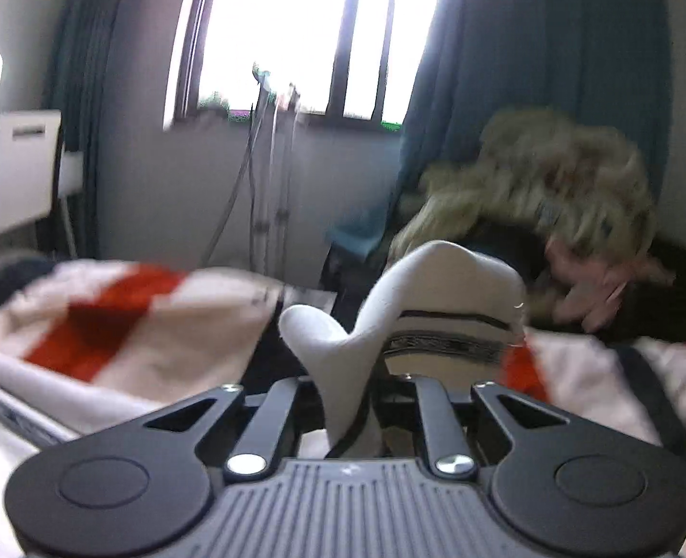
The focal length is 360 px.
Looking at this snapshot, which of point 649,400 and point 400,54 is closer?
point 649,400

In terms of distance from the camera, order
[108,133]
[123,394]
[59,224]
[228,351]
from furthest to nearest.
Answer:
[108,133], [59,224], [228,351], [123,394]

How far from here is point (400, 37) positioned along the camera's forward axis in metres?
1.328

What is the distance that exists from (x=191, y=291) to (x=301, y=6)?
5.247 ft

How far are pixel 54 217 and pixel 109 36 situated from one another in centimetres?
91.5

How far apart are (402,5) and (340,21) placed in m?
0.297

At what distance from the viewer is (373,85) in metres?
1.428

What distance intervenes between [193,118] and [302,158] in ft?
1.960

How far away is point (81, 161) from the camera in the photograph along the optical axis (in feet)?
4.110

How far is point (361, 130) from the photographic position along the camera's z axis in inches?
57.13

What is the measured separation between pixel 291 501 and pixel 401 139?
55.02 inches

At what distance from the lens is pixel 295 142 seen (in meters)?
1.383

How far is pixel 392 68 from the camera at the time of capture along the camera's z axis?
4.519ft

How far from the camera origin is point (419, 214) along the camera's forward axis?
1109 millimetres

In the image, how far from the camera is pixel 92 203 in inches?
54.23

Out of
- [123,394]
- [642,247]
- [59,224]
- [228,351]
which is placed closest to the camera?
[123,394]

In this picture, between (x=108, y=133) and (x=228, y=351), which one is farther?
(x=108, y=133)

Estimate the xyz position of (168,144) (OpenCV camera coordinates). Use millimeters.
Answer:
(-790, -607, 1403)

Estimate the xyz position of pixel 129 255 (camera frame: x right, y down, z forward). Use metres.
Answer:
(-1.043, -0.112, 1.526)

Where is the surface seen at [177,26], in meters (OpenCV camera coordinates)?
(-0.781, -1.169, 1.224)

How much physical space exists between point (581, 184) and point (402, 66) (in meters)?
0.913

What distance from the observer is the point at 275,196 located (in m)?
1.381

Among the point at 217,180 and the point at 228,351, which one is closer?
the point at 228,351
